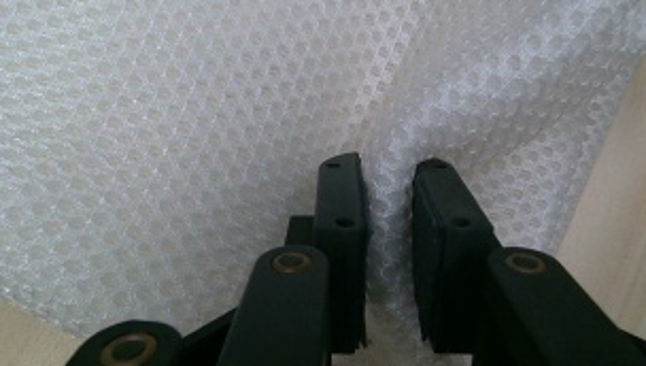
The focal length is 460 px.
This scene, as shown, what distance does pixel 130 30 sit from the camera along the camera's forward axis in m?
0.115

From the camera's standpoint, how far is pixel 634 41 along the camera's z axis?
0.099 meters

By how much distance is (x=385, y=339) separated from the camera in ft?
0.317

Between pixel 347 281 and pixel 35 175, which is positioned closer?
pixel 347 281

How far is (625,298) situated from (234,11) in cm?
12.2

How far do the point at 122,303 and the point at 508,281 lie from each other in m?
0.080

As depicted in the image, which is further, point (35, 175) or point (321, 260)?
point (35, 175)

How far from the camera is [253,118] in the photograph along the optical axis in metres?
0.112

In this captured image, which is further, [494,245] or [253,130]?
[253,130]

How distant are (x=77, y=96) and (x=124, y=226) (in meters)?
0.034

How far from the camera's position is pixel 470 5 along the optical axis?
0.351 feet

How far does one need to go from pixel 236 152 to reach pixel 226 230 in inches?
0.73

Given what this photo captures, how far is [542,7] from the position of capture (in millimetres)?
97

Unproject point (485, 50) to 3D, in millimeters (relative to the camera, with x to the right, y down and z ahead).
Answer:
(35, -29, 99)

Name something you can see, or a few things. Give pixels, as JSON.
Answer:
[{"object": "mesh cloth", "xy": [164, 75]}]

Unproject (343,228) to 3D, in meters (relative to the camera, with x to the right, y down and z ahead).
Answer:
(0.004, 0.008, 0.081)

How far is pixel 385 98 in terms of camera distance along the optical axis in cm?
11.3

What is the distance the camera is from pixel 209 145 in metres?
0.110
